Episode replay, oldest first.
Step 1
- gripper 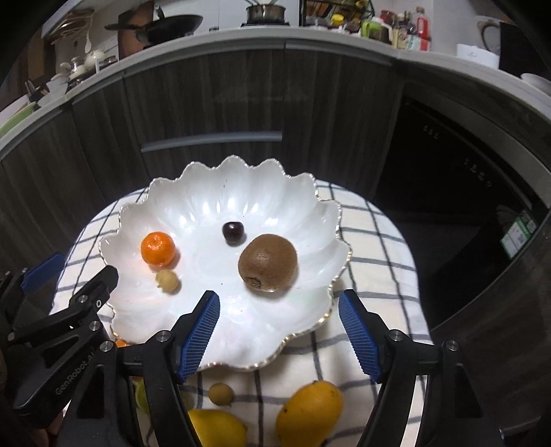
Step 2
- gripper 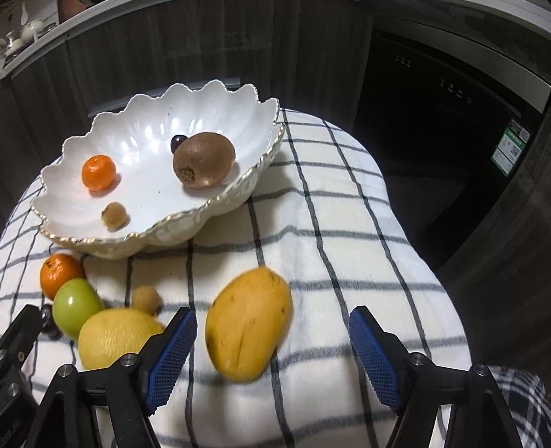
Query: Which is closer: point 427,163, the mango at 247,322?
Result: The mango at 247,322
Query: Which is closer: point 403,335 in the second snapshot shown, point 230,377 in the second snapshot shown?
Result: Point 230,377 in the second snapshot shown
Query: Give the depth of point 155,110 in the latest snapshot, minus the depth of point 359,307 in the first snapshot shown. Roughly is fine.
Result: 216 mm
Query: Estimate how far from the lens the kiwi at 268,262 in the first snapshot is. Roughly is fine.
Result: 202 mm
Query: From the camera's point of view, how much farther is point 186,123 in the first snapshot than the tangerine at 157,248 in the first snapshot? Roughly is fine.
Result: 422 mm
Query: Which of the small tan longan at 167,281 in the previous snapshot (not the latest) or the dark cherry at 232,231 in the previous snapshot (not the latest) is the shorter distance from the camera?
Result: The small tan longan
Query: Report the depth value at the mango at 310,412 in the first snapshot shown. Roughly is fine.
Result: 124 mm
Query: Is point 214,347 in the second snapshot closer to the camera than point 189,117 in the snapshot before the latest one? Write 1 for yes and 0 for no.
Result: 1
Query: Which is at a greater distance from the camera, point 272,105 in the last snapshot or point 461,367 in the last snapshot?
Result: Point 272,105 in the last snapshot
